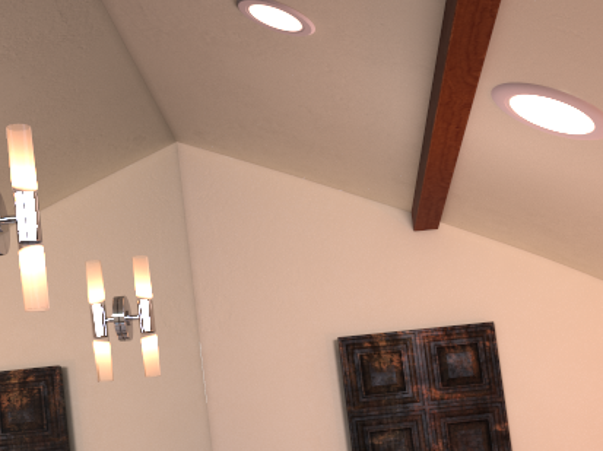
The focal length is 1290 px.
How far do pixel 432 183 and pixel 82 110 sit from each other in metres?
1.55

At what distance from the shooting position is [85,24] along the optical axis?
12.1 feet

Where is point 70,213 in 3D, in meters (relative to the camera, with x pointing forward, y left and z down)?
(3.07, 0.52, -0.02)

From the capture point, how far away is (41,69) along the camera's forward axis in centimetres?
300

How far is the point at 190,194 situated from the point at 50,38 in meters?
2.36

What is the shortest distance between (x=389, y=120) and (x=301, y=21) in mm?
722

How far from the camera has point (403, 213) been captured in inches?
214

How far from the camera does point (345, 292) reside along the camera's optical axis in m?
5.36

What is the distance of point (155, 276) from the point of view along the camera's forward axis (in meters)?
4.32

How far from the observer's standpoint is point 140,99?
461 cm

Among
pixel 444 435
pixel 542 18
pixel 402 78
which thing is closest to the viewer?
pixel 542 18

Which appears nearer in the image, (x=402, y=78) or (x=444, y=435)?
(x=402, y=78)

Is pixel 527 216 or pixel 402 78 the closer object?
pixel 402 78

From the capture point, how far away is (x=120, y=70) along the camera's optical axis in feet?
13.9

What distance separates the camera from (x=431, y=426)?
5.16m

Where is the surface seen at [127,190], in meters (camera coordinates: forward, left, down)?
(4.00, 0.51, -0.10)

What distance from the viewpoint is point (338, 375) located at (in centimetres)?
528

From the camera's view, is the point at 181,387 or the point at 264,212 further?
the point at 264,212

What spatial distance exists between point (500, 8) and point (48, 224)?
1.16m

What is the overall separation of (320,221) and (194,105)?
818 millimetres

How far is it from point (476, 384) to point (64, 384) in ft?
9.00

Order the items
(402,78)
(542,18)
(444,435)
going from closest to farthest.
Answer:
(542,18) < (402,78) < (444,435)

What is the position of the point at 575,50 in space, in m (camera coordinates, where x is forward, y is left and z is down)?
(3.18, -0.67, -0.43)
